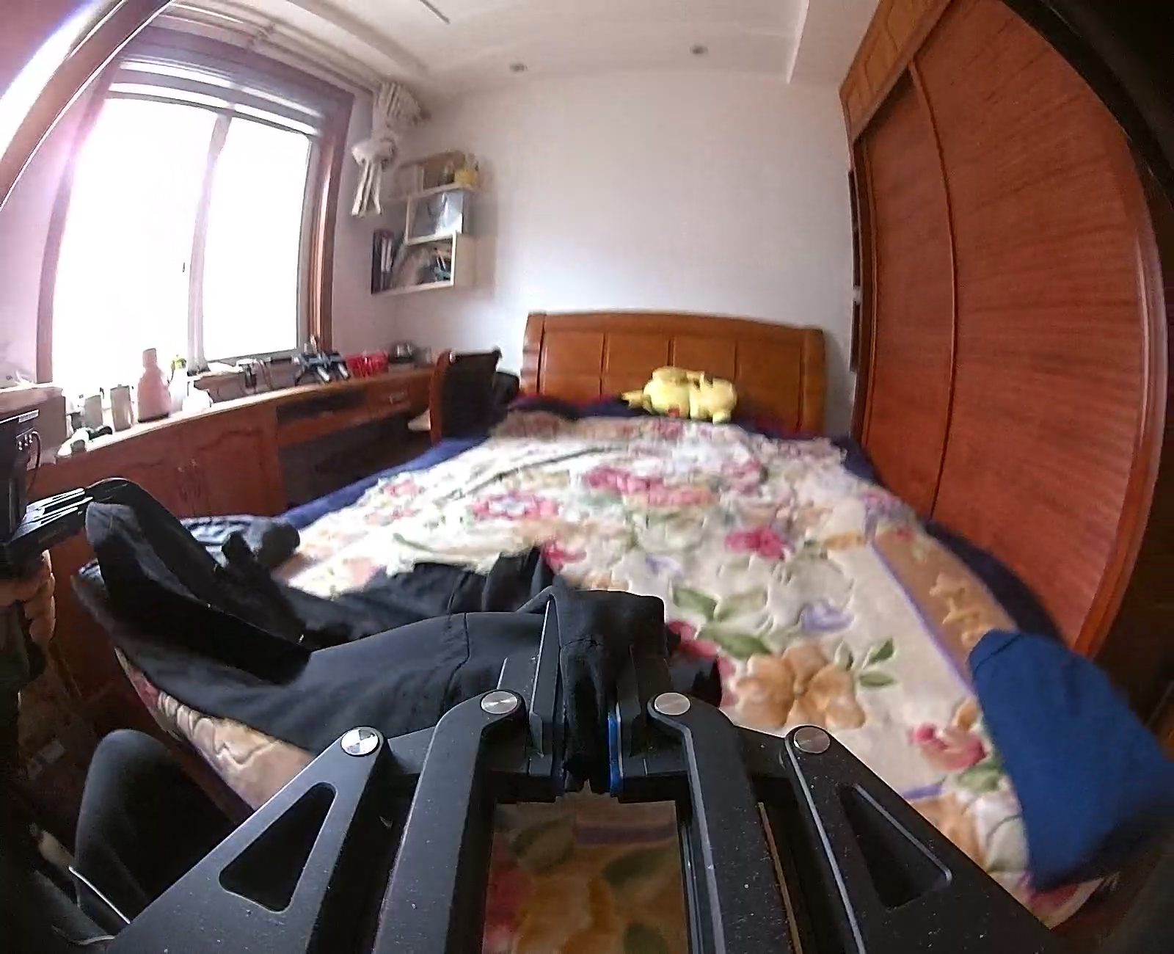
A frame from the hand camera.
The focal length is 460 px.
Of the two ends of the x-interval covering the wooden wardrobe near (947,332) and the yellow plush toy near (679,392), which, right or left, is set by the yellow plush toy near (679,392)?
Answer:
left
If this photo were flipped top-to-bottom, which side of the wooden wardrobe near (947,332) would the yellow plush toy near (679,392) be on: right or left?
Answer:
left
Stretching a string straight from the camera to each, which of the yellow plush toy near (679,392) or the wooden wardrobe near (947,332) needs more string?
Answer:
the yellow plush toy
